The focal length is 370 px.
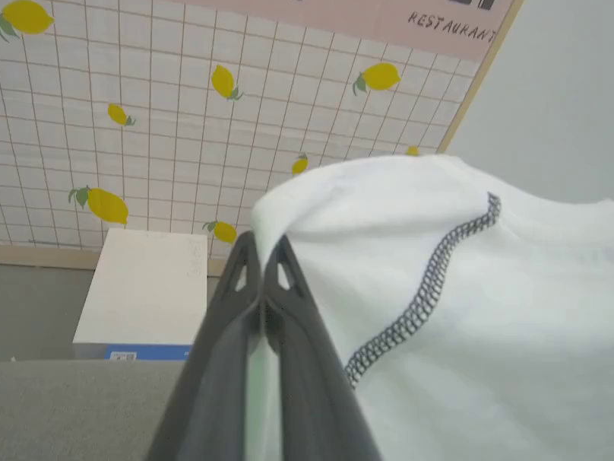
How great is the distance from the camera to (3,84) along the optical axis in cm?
52.6

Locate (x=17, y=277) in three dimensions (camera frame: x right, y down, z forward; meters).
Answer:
(-0.656, 0.109, 0.755)

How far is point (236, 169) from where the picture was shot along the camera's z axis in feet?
2.42

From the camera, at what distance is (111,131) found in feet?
2.05

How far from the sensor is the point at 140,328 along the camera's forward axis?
616mm

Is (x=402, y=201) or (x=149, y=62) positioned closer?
(x=402, y=201)

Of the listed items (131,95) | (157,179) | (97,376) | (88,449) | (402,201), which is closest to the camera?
(402,201)

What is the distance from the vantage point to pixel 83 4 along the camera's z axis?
1.610ft

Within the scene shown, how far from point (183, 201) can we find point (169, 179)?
0.06 metres

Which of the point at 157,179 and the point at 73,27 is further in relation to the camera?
the point at 157,179

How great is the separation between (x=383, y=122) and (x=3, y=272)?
88.7 centimetres

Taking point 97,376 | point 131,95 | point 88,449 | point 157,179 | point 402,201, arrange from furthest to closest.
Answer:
point 157,179, point 131,95, point 97,376, point 88,449, point 402,201

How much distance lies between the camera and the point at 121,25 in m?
0.52

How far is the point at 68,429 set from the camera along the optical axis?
0.29 m

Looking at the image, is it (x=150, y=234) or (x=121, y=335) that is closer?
(x=121, y=335)

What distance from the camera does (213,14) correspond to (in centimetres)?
54.9

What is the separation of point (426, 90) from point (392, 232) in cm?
63.7

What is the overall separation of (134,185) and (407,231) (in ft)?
2.18

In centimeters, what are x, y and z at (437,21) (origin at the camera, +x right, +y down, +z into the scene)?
(21.6, -35.0, 64.4)

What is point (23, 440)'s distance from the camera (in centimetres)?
27.6

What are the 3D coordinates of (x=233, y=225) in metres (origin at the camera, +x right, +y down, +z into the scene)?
(-0.166, -0.012, 0.827)

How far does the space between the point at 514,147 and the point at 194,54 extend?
77.0 cm

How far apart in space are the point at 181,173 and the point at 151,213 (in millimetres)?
121
